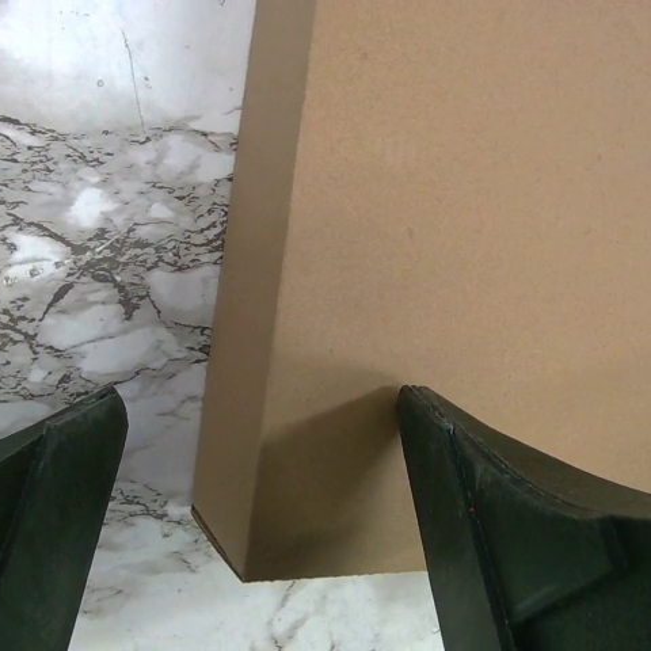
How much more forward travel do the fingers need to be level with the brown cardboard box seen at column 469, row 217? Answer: 1.8 in ahead.
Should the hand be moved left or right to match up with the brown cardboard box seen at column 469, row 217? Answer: The brown cardboard box seen at column 469, row 217? right.
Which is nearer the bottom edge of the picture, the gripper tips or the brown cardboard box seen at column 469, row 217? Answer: The gripper tips are nearer the bottom of the picture than the brown cardboard box seen at column 469, row 217.
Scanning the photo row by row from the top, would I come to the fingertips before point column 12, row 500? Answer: Yes.
